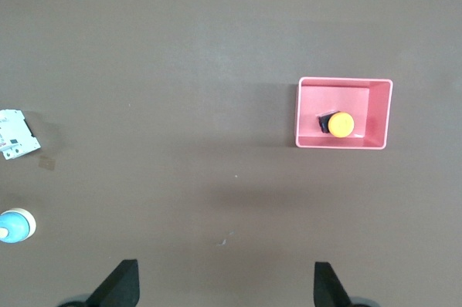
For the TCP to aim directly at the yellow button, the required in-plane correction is 15.3cm to the right and 8.1cm up.
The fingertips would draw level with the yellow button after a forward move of 30.0cm.
